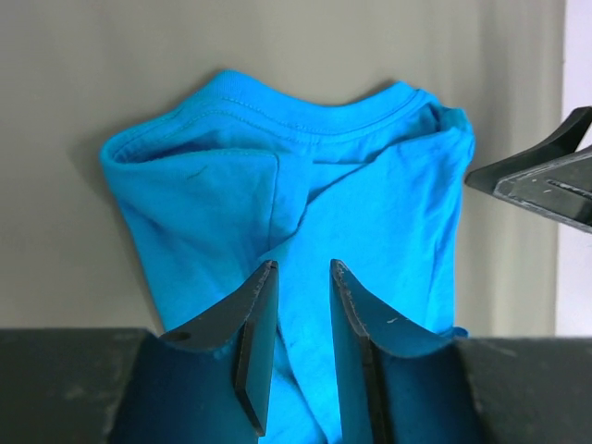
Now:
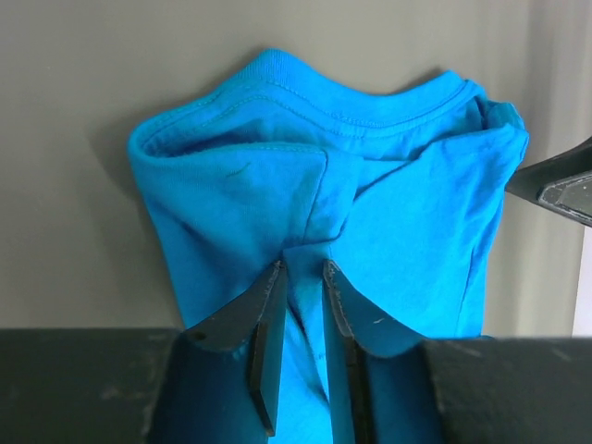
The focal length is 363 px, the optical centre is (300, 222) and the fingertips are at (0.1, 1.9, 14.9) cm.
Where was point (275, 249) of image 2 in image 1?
[241, 245]
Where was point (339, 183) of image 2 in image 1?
[292, 183]
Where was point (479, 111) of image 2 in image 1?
[433, 116]
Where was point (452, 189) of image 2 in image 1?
[409, 188]
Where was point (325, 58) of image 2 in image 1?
[279, 76]
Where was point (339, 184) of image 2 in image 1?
[293, 183]
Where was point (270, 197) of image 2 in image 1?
[231, 197]
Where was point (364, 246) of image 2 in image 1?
[326, 242]
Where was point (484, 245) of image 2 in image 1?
[446, 240]
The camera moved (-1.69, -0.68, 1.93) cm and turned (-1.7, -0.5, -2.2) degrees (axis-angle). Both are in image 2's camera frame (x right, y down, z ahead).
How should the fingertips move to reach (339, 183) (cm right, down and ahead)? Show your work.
In image 1: (292, 183)
Lens distortion: small
With the camera's turn undone = (292, 183) rotated by (1.7, 0.5, 2.2) degrees = (297, 172)
Disparity in x = 297 - 339 = -42 px
Pixels from centre = 297 - 300 = -3 px
Depth = (focal length × move right - pixels from centre × move ahead) / disparity = (363 × (-1.69) - (-3) × 1.93) / (-42) = (-613.47 - (-5.79)) / (-42) = -607.68 / (-42) = 14.5 cm
Right of the camera = (x - centre x) × depth / focal length = (339 - 300) × 14.5 / 363 = 1.6 cm
Down from the camera = (y - centre y) × depth / focal length = (183 - 222) × 14.5 / 363 = -1.6 cm
From the fingertips = (right, down, depth) - fingertips = (1.6, -1.6, 14.5) - (0.1, 1.9, 14.9) = (1.5, -3.5, -0.4) cm
Between the fingers? no
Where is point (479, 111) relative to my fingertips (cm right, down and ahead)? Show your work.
In image 1: (433, 116)
Lens distortion: small
With the camera's turn undone = (433, 116) rotated by (1.7, 0.5, 2.2) degrees = (442, 109)
Disparity in x = 442 - 479 = -37 px
Pixels from centre = 442 - 300 = 142 px
Depth = (focal length × move right - pixels from centre × move ahead) / disparity = (363 × (-1.69) - 142 × 1.93) / (-37) = (-613.47 - 274.06) / (-37) = -887.53 / (-37) = 24.0 cm
Right of the camera ≈ 12.0 cm
Down from the camera ≈ -7.4 cm
From the fingertips = (right, down, depth) - fingertips = (12.0, -7.4, 24.0) - (0.1, 1.9, 14.9) = (11.9, -9.3, 9.1) cm
Between the fingers? no
